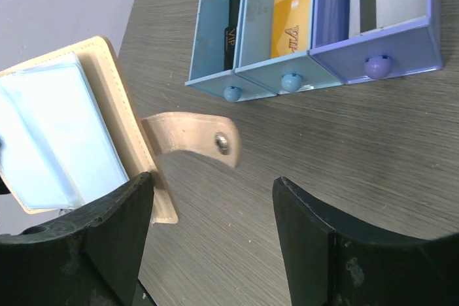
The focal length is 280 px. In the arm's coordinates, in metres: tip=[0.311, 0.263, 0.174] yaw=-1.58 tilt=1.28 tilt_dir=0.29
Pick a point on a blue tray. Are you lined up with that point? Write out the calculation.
Blue tray: pixel (390, 48)
Going straight down, the gripper lands at: (336, 202)
Offset right in the picture ≈ 0.073 m
Offset up in the picture ≈ 0.098 m
Picture right, in the arm's axes = (cos(yaw), sin(yaw)) = (cos(-1.58), sin(-1.58)) = (-0.009, -1.000)
Picture up, in the arm's axes = (-sin(yaw), cos(yaw)) = (1.000, -0.009)
Move = offset right × picture right + offset up × picture up = 0.073 × (-0.009, -1.000) + 0.098 × (1.000, -0.009) = (0.097, -0.074) m
New position = tip + move = (0.311, 0.263) + (0.097, -0.074) = (0.408, 0.189) m
Length of the move = √(0.097² + (-0.074)²) = 0.122 m
Lined up (within 0.02 m)? 0.122 ≥ 0.02, so no
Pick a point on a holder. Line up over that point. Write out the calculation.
Holder: pixel (106, 77)
Going straight down, the gripper lands at: (336, 202)
Offset right in the picture ≈ -0.012 m
Offset up in the picture ≈ 0.043 m
Picture right, in the arm's axes = (cos(yaw), sin(yaw)) = (cos(-1.58), sin(-1.58)) = (-0.009, -1.000)
Picture up, in the arm's axes = (-sin(yaw), cos(yaw)) = (1.000, -0.009)
Move = offset right × picture right + offset up × picture up = -0.012 × (-0.009, -1.000) + 0.043 × (1.000, -0.009) = (0.043, 0.012) m
New position = tip + move = (0.311, 0.263) + (0.043, 0.012) = (0.354, 0.275) m
Length of the move = √(0.043² + 0.012²) = 0.045 m
Lined up to begin with (within 0.02 m)? 0.045 ≥ 0.02, so no
